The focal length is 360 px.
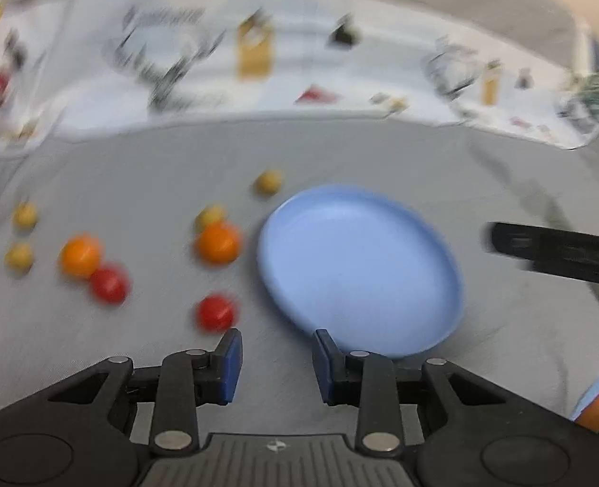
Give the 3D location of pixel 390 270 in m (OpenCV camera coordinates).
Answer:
(0.093, 0.027, 0.354)

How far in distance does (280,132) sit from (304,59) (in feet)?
0.676

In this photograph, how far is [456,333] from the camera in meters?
0.317

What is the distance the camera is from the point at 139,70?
1.602 feet

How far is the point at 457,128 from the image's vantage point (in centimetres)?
64.4

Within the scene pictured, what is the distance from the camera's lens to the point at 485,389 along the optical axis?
0.077m

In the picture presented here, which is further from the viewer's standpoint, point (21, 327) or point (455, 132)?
point (455, 132)

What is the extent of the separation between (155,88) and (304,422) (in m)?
0.521

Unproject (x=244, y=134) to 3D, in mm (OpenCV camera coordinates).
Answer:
(-75, -151, 470)

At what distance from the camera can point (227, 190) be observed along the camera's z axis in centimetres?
39.0

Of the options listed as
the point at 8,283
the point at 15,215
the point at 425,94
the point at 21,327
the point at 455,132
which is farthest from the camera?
the point at 425,94

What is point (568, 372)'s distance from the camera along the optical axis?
303mm

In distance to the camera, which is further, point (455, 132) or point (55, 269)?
point (455, 132)

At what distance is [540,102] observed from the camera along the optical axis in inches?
34.07

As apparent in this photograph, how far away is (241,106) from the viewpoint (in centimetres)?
52.0

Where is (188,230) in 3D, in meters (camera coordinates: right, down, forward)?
(-0.110, -0.014, 0.340)

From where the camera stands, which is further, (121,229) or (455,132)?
(455,132)

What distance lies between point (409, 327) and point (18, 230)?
0.404 m

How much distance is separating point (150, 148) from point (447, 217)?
39.7 centimetres

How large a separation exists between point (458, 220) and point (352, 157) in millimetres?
171

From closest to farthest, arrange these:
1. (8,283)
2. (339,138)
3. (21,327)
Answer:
(21,327) → (8,283) → (339,138)

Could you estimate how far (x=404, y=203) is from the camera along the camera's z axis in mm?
441

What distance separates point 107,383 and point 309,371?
0.209m
